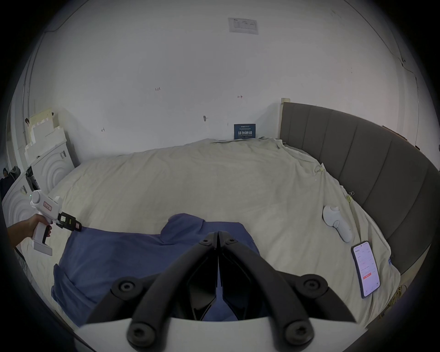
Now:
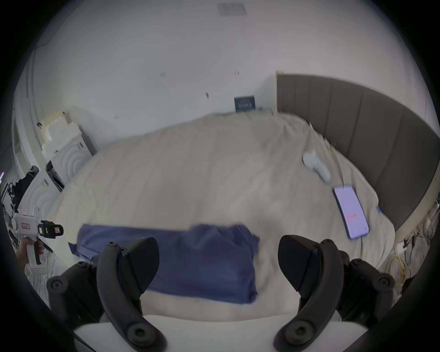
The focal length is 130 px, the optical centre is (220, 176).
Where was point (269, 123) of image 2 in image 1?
[276, 160]
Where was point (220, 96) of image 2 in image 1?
[219, 121]
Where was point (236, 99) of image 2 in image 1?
[235, 126]
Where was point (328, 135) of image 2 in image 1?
[343, 179]
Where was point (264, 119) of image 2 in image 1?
[270, 155]
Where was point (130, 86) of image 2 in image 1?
[121, 96]
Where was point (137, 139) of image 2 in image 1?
[122, 160]
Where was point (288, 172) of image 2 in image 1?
[309, 235]
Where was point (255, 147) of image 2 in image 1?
[267, 196]
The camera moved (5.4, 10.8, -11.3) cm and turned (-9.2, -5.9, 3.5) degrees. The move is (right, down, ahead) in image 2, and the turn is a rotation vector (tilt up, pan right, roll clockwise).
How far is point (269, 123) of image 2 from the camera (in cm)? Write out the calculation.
Match in image 1: (276, 160)
Lens distortion: too large to triangulate
Depth by eye ≈ 65.3 cm
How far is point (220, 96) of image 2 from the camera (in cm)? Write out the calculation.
Match in image 1: (219, 121)
Lens distortion: too large to triangulate
Depth by eye ≈ 97.3 cm
